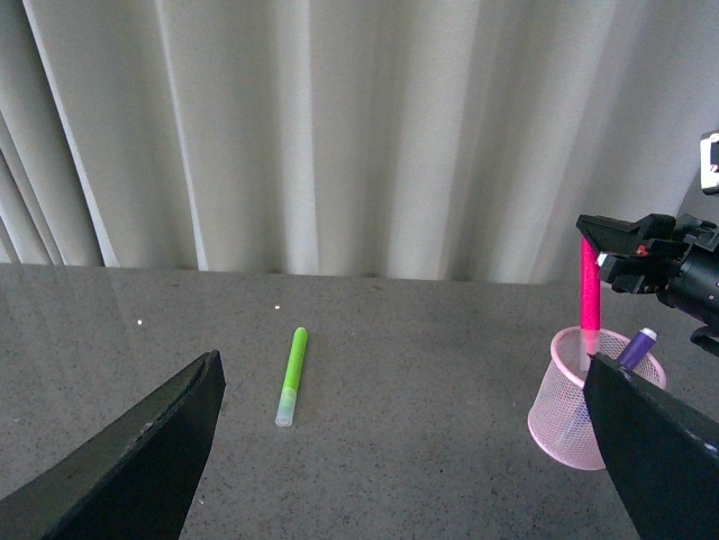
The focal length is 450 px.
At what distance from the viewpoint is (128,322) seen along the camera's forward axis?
0.55 metres

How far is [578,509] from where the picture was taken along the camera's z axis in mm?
368

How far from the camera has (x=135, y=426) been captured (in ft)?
0.24

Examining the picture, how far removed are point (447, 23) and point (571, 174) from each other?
0.25m

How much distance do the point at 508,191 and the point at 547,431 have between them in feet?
1.09

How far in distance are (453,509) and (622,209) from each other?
1.586 ft

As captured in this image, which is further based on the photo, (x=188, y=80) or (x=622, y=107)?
(x=622, y=107)

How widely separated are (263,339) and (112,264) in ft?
0.94

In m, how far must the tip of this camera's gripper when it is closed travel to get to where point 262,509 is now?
0.32

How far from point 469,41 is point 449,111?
77 millimetres

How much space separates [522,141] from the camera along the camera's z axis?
22.56 inches

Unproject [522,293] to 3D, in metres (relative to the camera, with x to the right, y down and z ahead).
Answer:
(0.235, 0.023, 0.645)

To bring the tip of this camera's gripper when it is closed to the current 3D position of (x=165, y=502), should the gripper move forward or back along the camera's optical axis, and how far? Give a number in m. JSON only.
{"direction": "back", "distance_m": 0.024}

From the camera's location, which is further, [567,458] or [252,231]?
[252,231]

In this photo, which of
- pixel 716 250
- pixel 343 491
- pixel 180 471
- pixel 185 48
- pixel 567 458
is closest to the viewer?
pixel 180 471

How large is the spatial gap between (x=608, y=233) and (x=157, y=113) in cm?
52.7

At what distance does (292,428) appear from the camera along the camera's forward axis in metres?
0.42

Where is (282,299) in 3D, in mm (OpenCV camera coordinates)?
(-103, 31, 602)

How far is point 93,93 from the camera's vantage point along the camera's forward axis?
1.694 feet

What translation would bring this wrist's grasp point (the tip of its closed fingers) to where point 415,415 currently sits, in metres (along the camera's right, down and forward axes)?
(0.046, 0.116, 0.342)

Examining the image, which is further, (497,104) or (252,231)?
(252,231)

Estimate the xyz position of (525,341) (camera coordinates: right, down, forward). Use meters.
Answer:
(0.205, 0.080, 0.553)

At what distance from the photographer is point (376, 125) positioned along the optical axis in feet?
1.85

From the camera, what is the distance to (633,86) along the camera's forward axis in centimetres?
55.6

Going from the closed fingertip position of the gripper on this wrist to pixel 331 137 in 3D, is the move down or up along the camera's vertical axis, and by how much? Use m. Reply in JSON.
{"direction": "up", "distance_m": 0.190}

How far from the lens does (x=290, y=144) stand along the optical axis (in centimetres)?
56.4

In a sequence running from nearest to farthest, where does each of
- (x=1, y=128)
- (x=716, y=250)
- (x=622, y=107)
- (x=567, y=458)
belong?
(x=716, y=250), (x=567, y=458), (x=1, y=128), (x=622, y=107)
